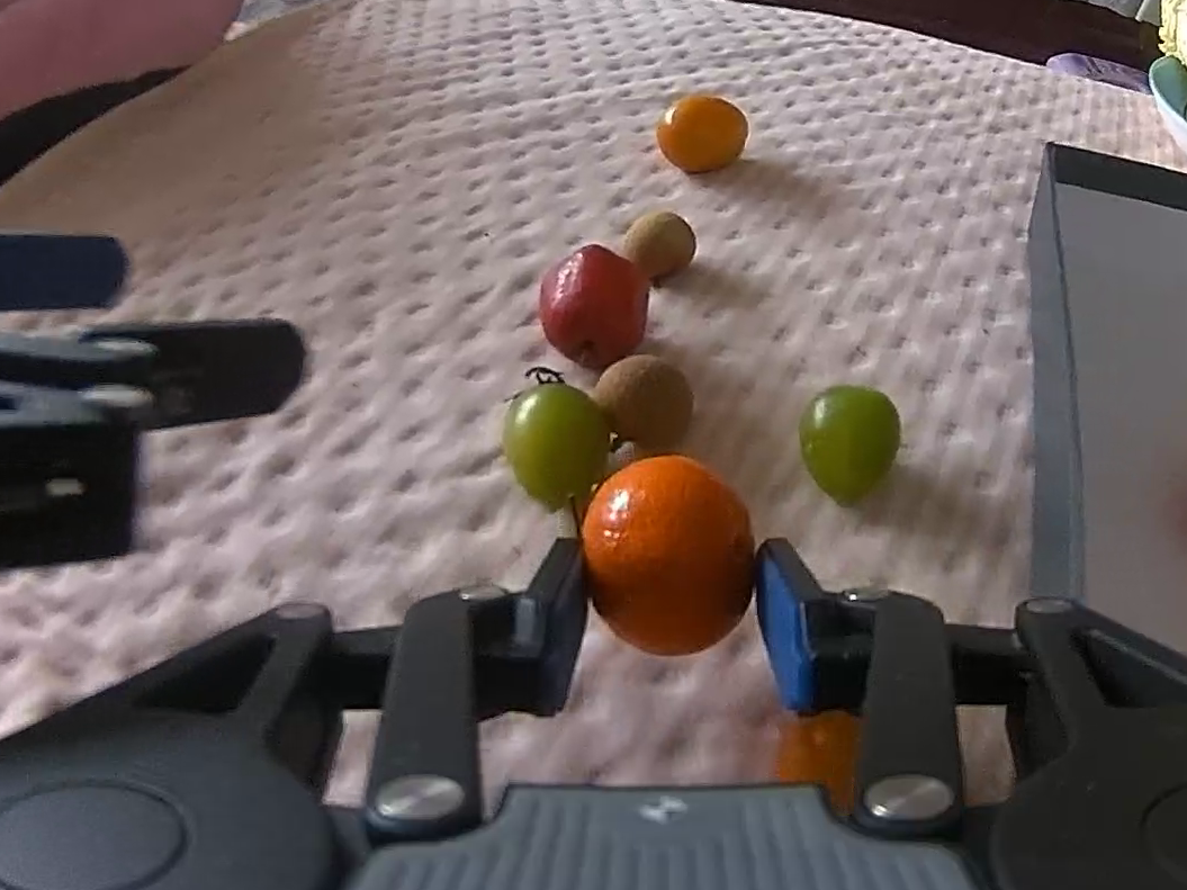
Determine if the green tomato at column 851, row 430 sits right or left of the small orange at column 668, row 537 in the picture. Answer: right
Would the gripper, opening to 1.5 cm, be too small for the green tomato at column 851, row 430? Write 1 for yes and 0 for no. Answer: 1
Direction check: does moving the green tomato at column 851, row 430 to the red fruit at column 594, row 298 mean going left or right in the image? Answer: left
Image-space vertical direction needed to move the small orange at column 668, row 537 onto the red fruit at column 594, row 298: up or down? Answer: up
Quick one: is the red fruit at column 594, row 298 farther from the lens than the small orange at column 668, row 537, or closer? Answer: farther
